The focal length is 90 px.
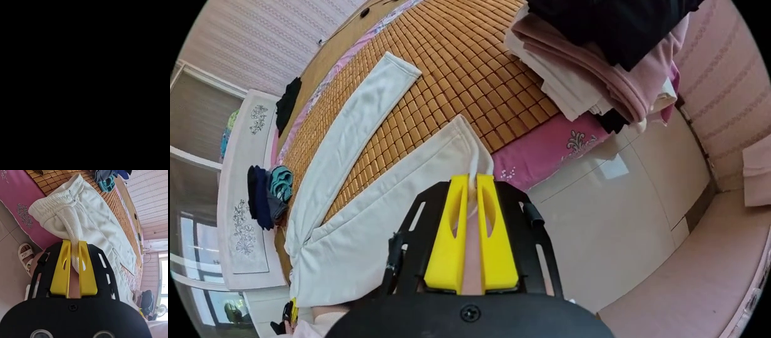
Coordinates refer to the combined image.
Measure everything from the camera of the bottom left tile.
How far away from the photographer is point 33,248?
0.70 meters

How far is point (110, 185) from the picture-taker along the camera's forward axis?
0.55 meters

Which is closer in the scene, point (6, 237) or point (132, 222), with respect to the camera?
point (6, 237)

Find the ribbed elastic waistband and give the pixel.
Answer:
[56, 201]

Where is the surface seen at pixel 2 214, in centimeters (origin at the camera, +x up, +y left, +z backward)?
(31.6, 70.5, -47.9)

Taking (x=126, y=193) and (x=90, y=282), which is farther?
(x=126, y=193)

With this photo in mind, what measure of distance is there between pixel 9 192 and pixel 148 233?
319.0 centimetres

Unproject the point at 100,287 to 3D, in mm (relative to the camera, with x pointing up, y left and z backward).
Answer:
(-28, -14, -70)

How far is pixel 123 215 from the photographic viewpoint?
2.949 feet

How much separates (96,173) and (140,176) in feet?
6.24

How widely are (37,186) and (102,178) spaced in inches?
18.14

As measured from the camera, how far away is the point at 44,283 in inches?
2.62

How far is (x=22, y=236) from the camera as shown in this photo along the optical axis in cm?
63.5

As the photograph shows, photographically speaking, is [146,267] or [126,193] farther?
[146,267]

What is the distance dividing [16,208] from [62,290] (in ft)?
1.58

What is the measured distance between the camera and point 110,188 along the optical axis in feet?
1.88

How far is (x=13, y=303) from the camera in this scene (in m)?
0.55

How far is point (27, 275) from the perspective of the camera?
0.67 meters
